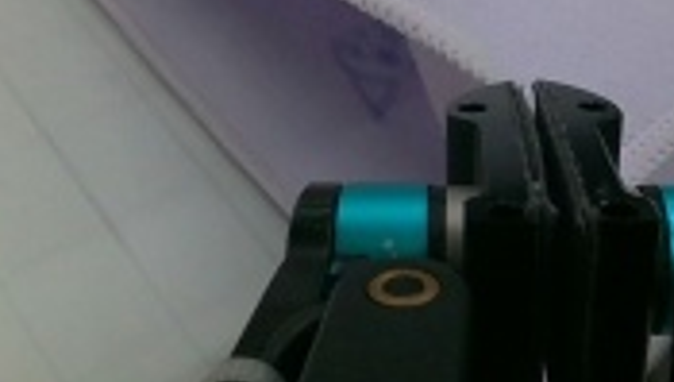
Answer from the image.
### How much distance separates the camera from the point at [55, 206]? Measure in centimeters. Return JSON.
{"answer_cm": 15.9}

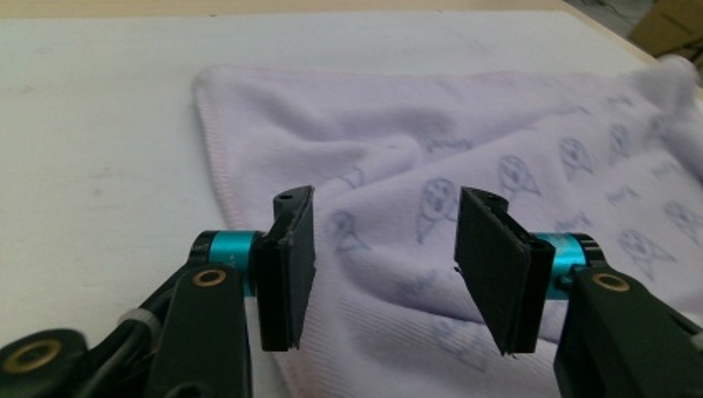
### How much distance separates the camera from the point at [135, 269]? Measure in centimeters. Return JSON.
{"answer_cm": 12.6}

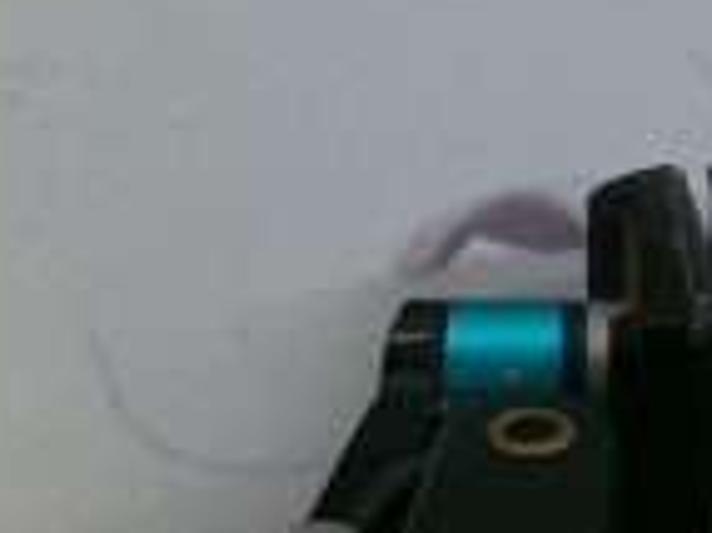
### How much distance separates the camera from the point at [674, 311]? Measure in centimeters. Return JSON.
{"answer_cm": 8.0}

